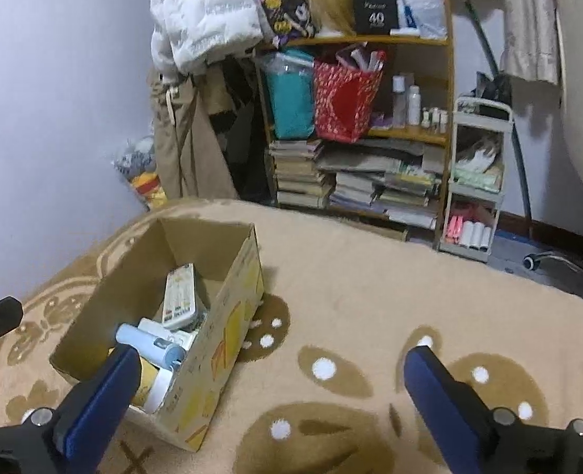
The point at x=229, y=135 sits deeper in the scene than the point at x=350, y=412, by 102.0 cm.
The image puts the point at x=265, y=256 at a depth of 50.4 cm.
The segment joining the point at x=204, y=165 and the point at x=481, y=162 has a length of 102.9 cm.
A string stretched from the point at x=218, y=93 to the point at x=229, y=135 would measure 20.4 cm.
Looking through the camera, the point at x=481, y=162 is about 89.9 cm away.
The segment joining the point at x=519, y=133 and the point at x=350, y=412 has a length of 119.9 cm.
The image puts the point at x=519, y=133 at a depth of 95.8 cm.
Seen from the camera, the point at x=218, y=93 lies at a depth of 114.5 cm.
